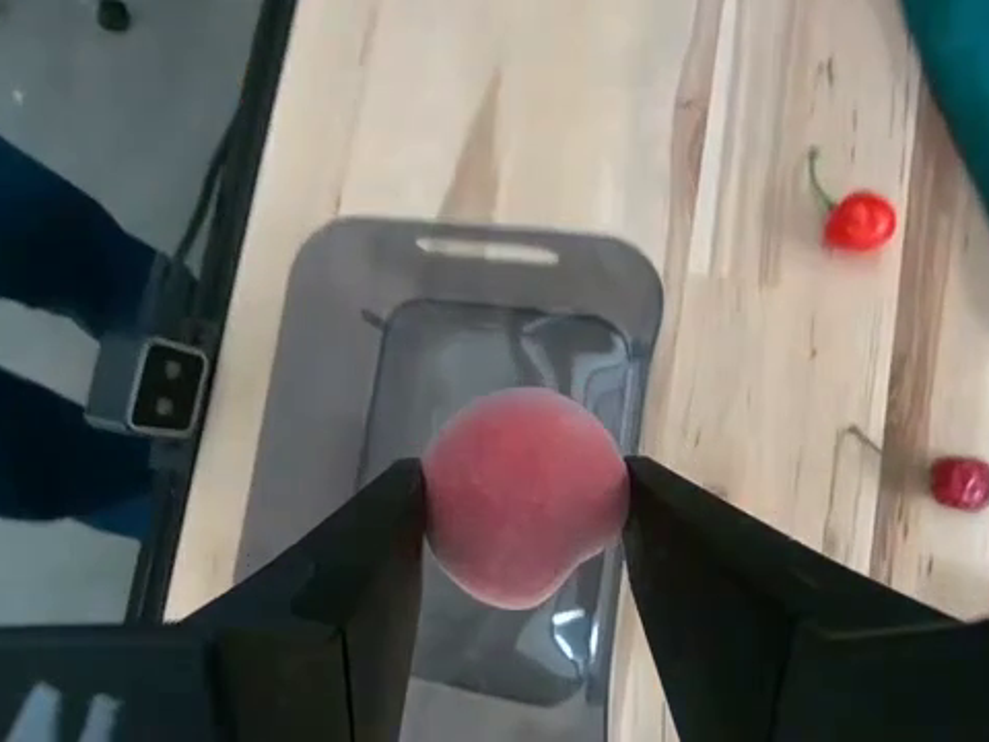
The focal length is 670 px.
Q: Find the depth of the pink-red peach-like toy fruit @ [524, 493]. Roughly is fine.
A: 4 inches
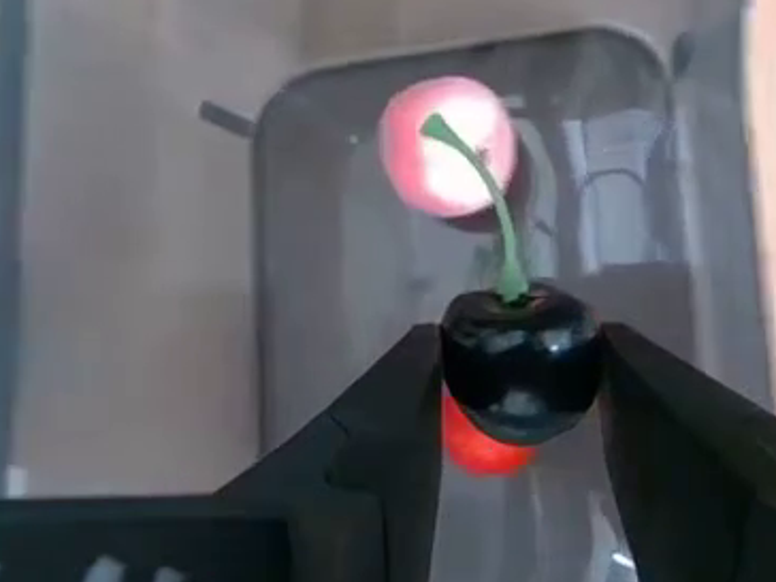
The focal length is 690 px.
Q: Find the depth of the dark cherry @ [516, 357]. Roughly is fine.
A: 4 inches
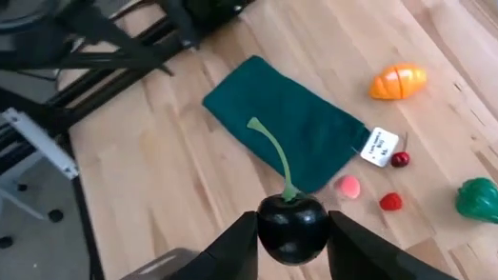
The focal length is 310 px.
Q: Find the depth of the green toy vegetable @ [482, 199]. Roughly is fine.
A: 13 inches
